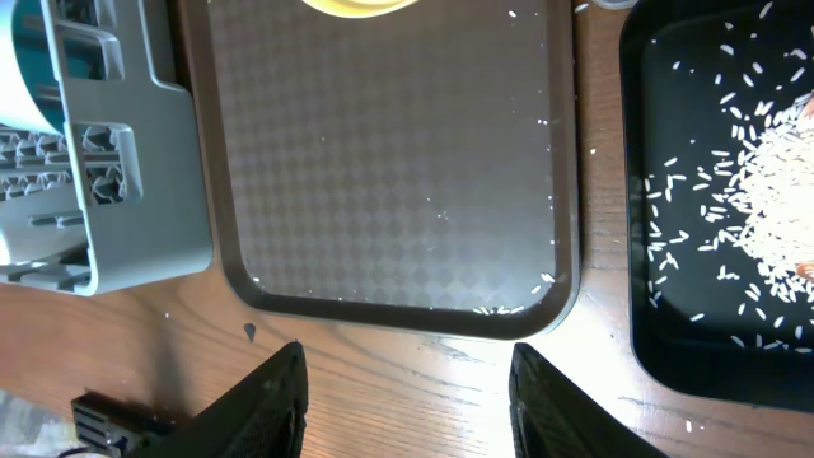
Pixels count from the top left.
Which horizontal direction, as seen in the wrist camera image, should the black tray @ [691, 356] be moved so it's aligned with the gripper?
Left.

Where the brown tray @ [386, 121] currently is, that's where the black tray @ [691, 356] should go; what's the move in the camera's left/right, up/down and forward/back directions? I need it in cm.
16.4 centimetres left, 14.1 centimetres up and 6.6 centimetres forward.

